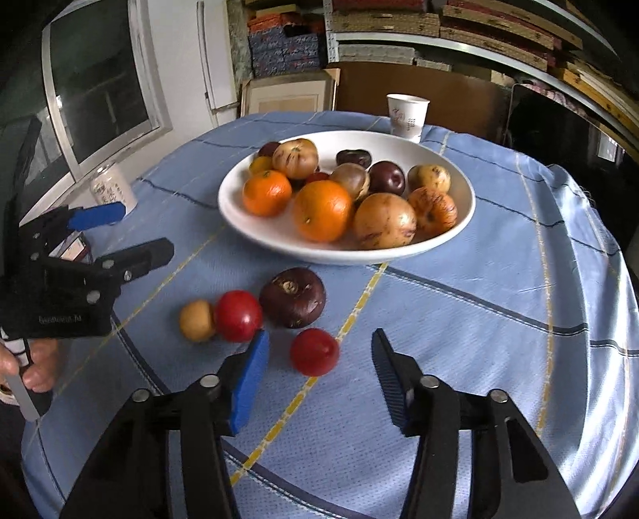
The distance from the camera to the spot at pixel (233, 186) is 236 millimetres.
In camera coordinates, the spot at pixel (385, 309) has a depth of 162 millimetres.
Relative to the camera, the spot at pixel (140, 221) sits at a depth of 273 millimetres.
The camera sees the spot at pixel (191, 373) at a depth of 137 millimetres.
The depth of the spot at pixel (399, 325) is 153 millimetres.
Looking through the camera, the spot at pixel (255, 325) is about 141 millimetres away.
